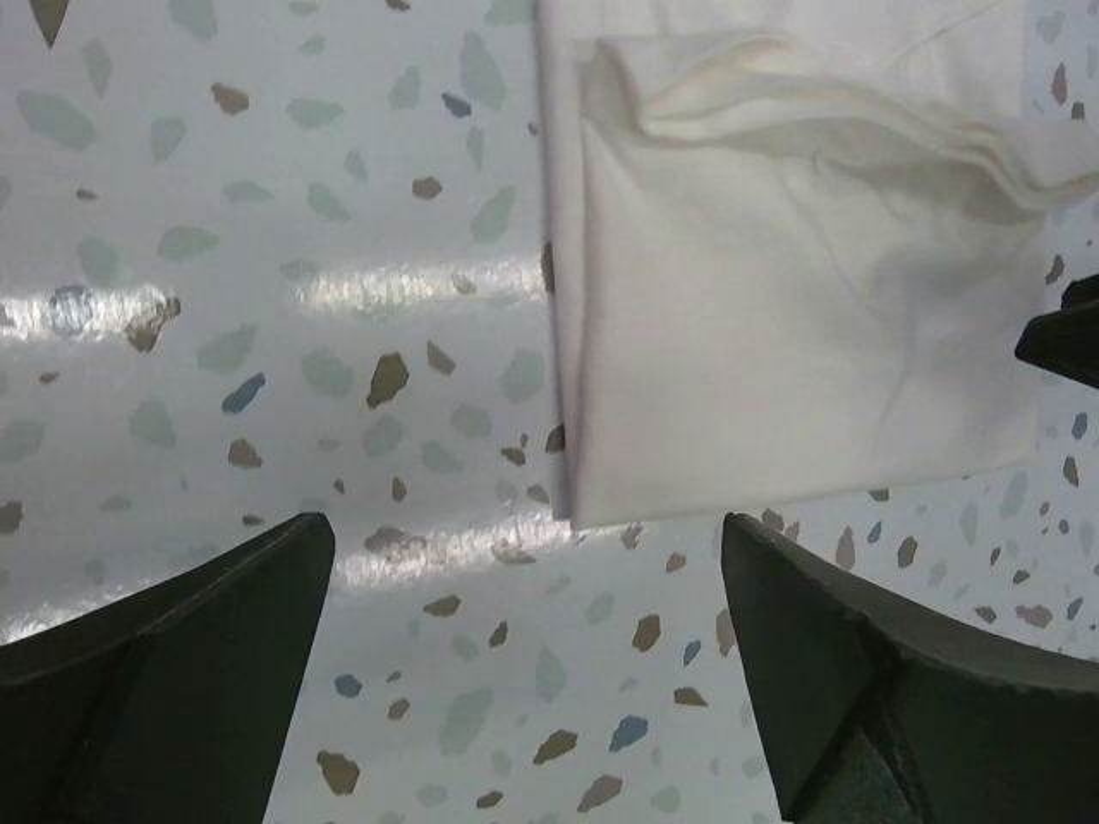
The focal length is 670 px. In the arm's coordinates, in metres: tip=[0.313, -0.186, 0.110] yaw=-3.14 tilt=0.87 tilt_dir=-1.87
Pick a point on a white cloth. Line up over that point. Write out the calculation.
White cloth: at (802, 189)
Where the gripper would land: (442, 478)
Offset right in the image ≈ 0.157 m
Offset up in the image ≈ 0.121 m
Image right, in the arm's axes = (cos(yaw), sin(yaw)) = (cos(-3.14), sin(-3.14)) = (-1.000, -0.002)
Image up, in the arm's axes = (-sin(yaw), cos(yaw)) = (0.002, -1.000)
Move = offset right × image right + offset up × image up = 0.157 × (-1.000, -0.002) + 0.121 × (0.002, -1.000) = (-0.157, -0.121) m
New position = tip + move = (0.313, -0.186) + (-0.157, -0.121) = (0.156, -0.307) m
Length of the move = √((-0.157)² + (-0.121)²) = 0.198 m
Lined up before moving (within 0.02 m)? 0.198 ≥ 0.02, so no
